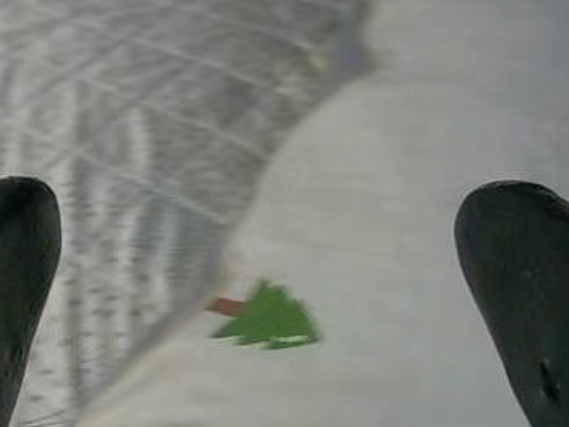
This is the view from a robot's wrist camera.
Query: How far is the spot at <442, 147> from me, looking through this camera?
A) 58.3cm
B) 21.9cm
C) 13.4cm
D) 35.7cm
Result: D
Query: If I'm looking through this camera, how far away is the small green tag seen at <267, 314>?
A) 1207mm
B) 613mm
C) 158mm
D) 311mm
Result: D
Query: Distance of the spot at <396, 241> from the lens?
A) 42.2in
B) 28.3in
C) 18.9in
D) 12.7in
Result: D
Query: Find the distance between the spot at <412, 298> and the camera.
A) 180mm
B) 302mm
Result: B
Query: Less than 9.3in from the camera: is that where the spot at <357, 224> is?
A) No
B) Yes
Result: A
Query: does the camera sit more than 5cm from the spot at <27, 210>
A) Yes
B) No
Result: A
